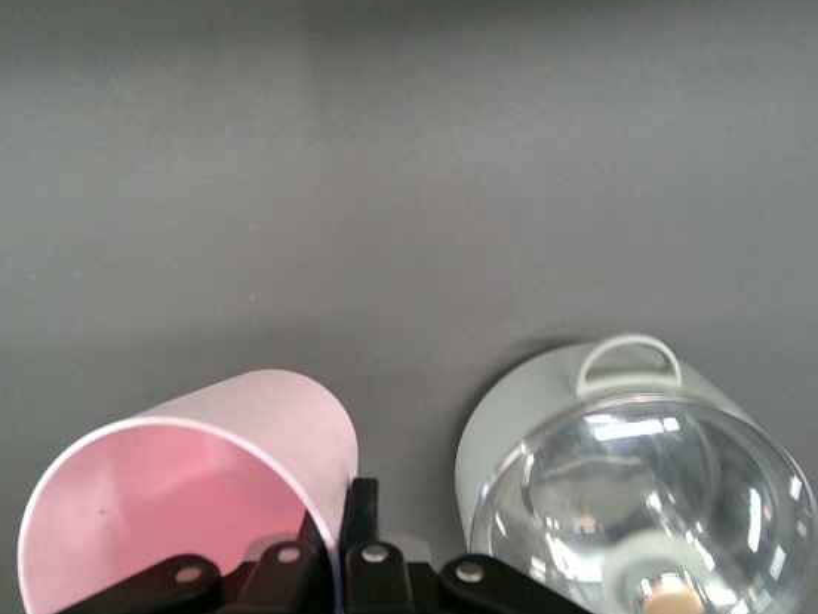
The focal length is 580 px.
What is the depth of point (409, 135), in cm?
47.0
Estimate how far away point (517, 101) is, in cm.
45.9
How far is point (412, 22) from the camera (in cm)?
45.0
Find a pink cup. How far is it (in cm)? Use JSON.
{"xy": [214, 475], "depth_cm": 22.3}
